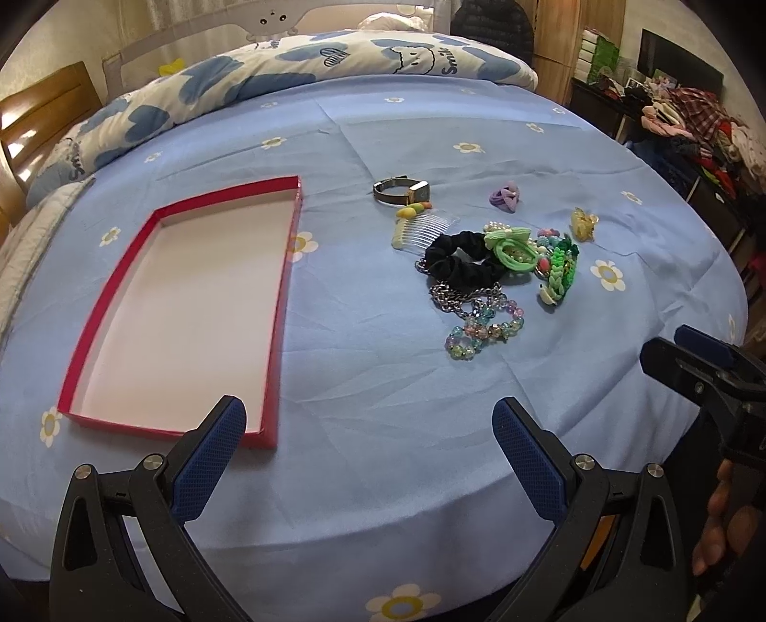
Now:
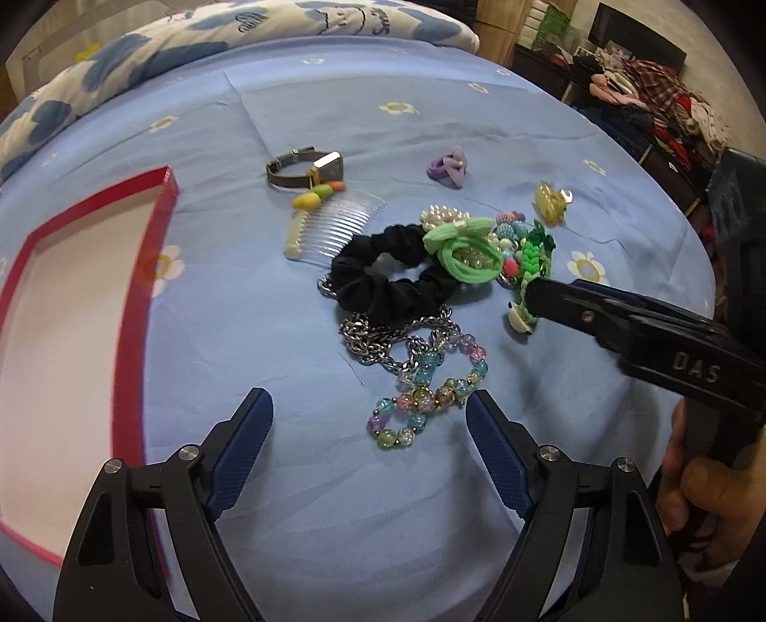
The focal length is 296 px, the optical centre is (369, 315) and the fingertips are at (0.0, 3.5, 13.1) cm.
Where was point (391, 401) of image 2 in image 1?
[461, 328]
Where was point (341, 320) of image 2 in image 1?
[430, 286]
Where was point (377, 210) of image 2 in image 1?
[453, 223]
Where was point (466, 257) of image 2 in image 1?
[512, 254]
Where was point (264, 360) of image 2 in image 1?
[378, 304]
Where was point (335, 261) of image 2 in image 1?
[427, 249]
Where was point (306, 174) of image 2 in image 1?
[404, 194]
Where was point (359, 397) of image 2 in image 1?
[440, 328]
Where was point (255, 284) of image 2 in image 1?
[372, 261]
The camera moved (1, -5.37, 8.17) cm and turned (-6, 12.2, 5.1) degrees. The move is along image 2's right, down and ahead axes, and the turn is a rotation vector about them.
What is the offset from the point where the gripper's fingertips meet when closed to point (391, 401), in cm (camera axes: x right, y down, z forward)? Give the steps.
In image 1: (461, 328)
Lens distortion: small
Corrected for the turn = (461, 328) rotated by (6, -12.2, -5.1) degrees = (395, 292)
Shift in y = 292 - 401 = -109 px
Pixels from centre = 292 - 315 = -23 px
Depth = (focal length * move down - pixels from centre * move ahead) / shift = (296 * (-5.37) - (-23) * 8.17) / (-109) = (-1589.52 - (-187.91)) / (-109) = -1401.61 / (-109) = 12.9 cm
Right of the camera = (x - centre x) * depth / focal length = (391 - 369) * 12.9 / 296 = 1.0 cm
Down from the camera = (y - centre y) * depth / focal length = (401 - 315) * 12.9 / 296 = 3.7 cm
Offset = (right, down, depth) - fingertips = (1.0, 3.7, 12.9) - (0.0, 3.5, 13.1) = (1.0, 0.2, -0.2) cm
Would the fingertips close on that exact spot? yes
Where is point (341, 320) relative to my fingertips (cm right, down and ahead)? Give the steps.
In image 1: (430, 286)
Lens distortion: small
Corrected for the turn = (430, 286) rotated by (6, -12.2, -5.1) degrees = (362, 253)
Shift in y = 253 - 320 = -67 px
Pixels from centre = 253 - 315 = -62 px
Depth = (focal length * move down - pixels from centre * move ahead) / shift = (296 * (-5.37) - (-62) * 8.17) / (-67) = (-1589.52 - (-506.54)) / (-67) = -1082.98 / (-67) = 16.2 cm
Right of the camera = (x - centre x) * depth / focal length = (341 - 369) * 16.2 / 296 = -1.5 cm
Down from the camera = (y - centre y) * depth / focal length = (320 - 315) * 16.2 / 296 = 0.3 cm
Offset = (right, down, depth) - fingertips = (-1.5, 0.3, 16.2) - (0.0, 3.5, 13.1) = (-1.5, -3.2, 3.1) cm
Would the fingertips close on that exact spot? no
